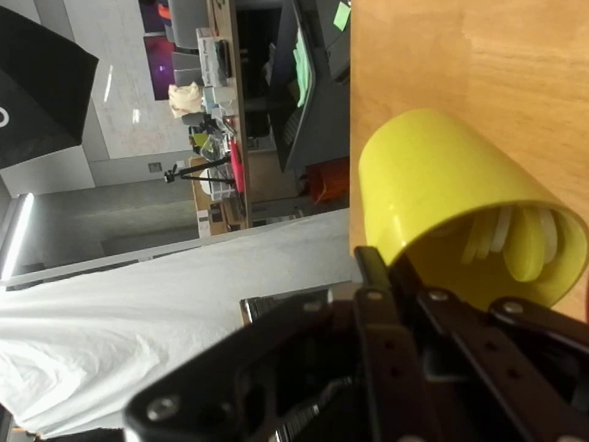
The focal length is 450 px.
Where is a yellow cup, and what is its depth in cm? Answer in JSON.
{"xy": [439, 177], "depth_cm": 15.5}
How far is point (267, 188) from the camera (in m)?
3.619
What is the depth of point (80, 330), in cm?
206.5
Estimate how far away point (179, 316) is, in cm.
209.7
